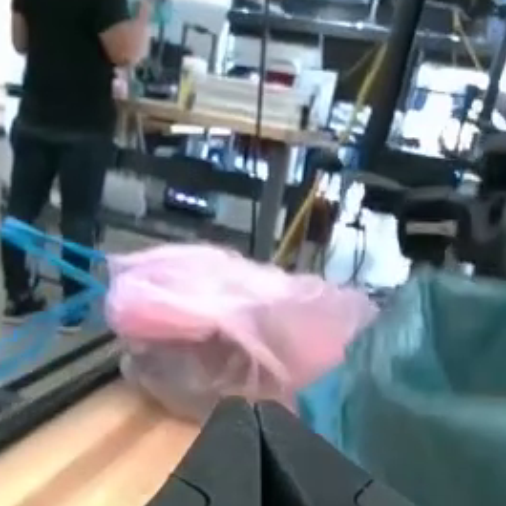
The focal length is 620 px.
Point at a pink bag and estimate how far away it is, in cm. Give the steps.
Location: (231, 327)
Opposite edges: (203, 418), (249, 261)
Apparent size = sqrt((249 - 203)^2 + (418 - 261)^2) = 164 px
Actual size ≈ 17.4 cm
Depth = focal length * actual size / apparent size = 620 * 17.4 / 164 = 65.8 cm
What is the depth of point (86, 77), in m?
2.11
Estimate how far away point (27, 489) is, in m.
0.48
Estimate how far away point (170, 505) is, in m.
0.07
